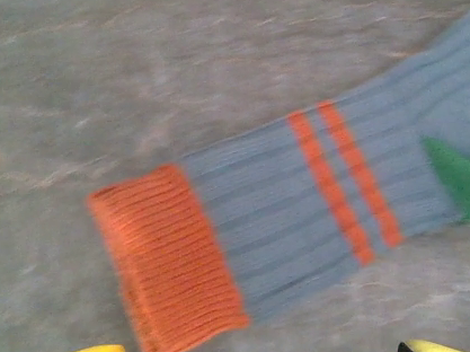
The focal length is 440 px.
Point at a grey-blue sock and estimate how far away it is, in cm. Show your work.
Position in the image: (351, 194)
Edges: (327, 103), (397, 244)
Size in pixels = sqrt((397 - 327)^2 + (244 - 103)^2) = 157 px
Real size ≈ 7.9 cm
Depth = focal length * real size / size in pixels = 440 * 7.9 / 157 = 22.1 cm
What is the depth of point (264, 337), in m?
0.203
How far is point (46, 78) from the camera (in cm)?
20.1
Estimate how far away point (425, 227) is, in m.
0.224
